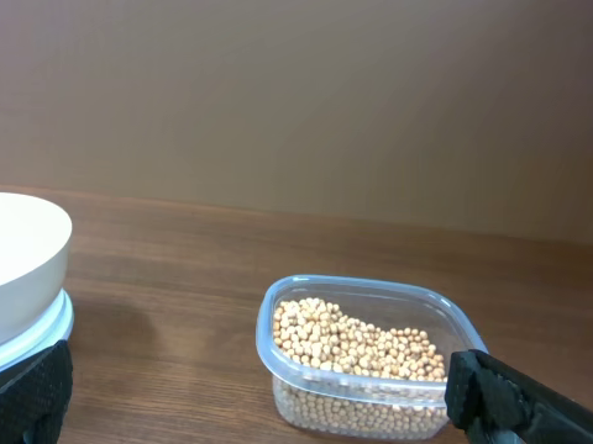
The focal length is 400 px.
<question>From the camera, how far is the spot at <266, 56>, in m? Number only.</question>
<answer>0.538</answer>
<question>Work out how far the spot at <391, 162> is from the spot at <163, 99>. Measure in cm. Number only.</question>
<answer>34.4</answer>
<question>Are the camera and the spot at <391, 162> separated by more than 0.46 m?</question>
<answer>yes</answer>
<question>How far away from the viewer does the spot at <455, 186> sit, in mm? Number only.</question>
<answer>625</answer>
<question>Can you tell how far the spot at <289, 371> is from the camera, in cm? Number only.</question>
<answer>25.0</answer>
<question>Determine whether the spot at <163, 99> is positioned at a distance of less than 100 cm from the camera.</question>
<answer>yes</answer>
